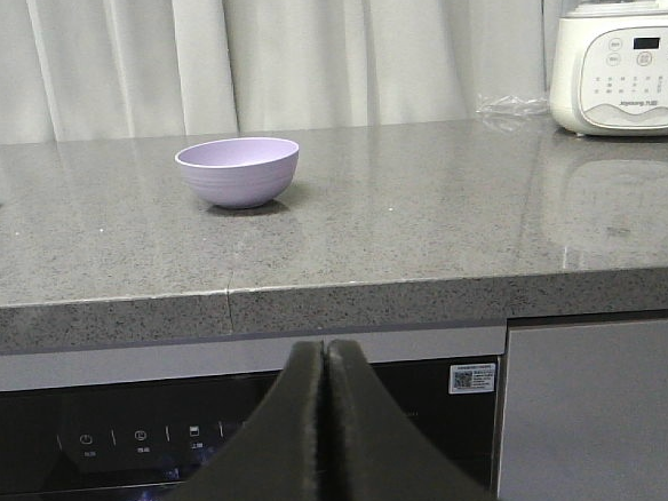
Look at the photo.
Which is farther from the spot the photo was taken from, the white kitchen appliance at <627, 60> or the bowl at <238, 172>?
white kitchen appliance
Which one is closer up, the point at <158, 73> or the point at <275, 144>?
point at <275, 144>
Please determine how far apart the white kitchen appliance at <627, 60> and the bowl at <238, 172> are. [inches] Just the number.
21.3
Which lies at a shorter distance from the camera: the point at <319, 422> or the point at <193, 272>?
point at <319, 422>
Find the distance between the point at <476, 325> and the camera. [inches] Just the number.
18.9
Check whether the distance from the camera to the point at <245, 499> exceeds 2 inches.
Yes
What depth would a depth sensor at the camera report for the point at <445, 26> (inches)? Just the number.
38.5
